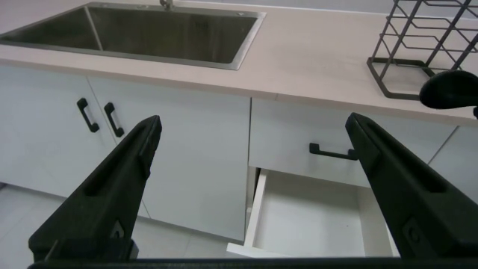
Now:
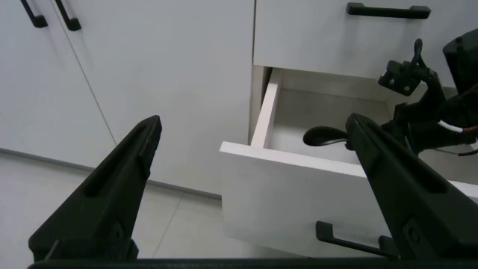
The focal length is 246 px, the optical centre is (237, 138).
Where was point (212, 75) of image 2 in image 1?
[219, 168]
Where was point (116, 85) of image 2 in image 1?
hidden
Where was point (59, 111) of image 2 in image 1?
hidden
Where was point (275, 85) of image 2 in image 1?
[264, 176]
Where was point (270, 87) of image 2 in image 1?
[261, 177]
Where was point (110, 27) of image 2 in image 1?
hidden
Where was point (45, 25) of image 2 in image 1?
[98, 129]
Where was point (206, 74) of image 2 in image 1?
[214, 167]
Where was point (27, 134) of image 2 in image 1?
[67, 184]
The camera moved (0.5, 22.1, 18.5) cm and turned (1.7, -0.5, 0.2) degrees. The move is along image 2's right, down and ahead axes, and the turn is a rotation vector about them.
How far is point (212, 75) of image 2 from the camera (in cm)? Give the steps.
Same point in image 1: (219, 168)
Lens distortion: small
Corrected for the turn = (219, 168) rotated by (-1.7, 0.5, -0.2) degrees = (221, 175)
Disparity in y = 175 - 75 = 100 px
Pixels from centre = 175 - 138 = 37 px
Depth = (focal length * move down - pixels from centre * move ahead) / disparity = (246 * 22.1 - 37 * 18.5) / 100 = (5436.6 - 684.5) / 100 = 4752.1 / 100 = 47.5 cm
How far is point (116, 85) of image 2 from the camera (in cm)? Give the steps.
Same point in image 1: hidden, so can't triangulate
Depth ≈ 54.6 cm
